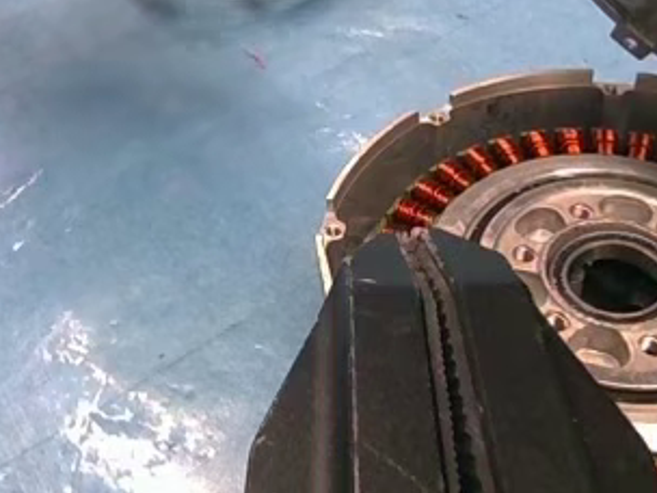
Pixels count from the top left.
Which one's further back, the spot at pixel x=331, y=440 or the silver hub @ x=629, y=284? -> the silver hub @ x=629, y=284
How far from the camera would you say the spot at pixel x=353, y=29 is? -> about 0.237 metres
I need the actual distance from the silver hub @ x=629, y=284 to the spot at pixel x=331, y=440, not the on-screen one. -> about 0.093 metres
